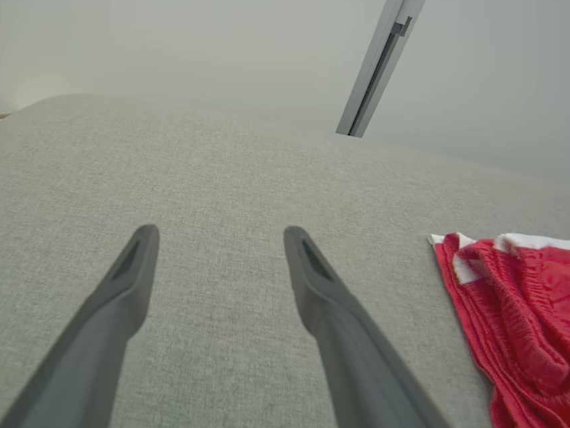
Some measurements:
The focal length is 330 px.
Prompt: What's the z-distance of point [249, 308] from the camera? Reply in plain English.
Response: The estimated depth of point [249, 308] from the camera is 0.20 m.

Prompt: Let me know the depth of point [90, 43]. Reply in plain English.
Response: The range from the camera to point [90, 43] is 0.64 m.

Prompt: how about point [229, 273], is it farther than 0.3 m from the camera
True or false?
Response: false

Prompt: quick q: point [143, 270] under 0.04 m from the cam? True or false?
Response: false

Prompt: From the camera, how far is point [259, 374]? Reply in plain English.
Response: The camera is separated from point [259, 374] by 0.17 m.

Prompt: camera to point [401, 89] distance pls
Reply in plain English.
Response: From the lens, point [401, 89] is about 0.74 m away.

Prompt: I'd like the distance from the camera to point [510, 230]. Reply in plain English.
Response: The distance from the camera to point [510, 230] is 0.34 m.

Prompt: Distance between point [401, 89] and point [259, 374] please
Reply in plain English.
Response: Point [401, 89] and point [259, 374] sit about 0.71 m from each other.

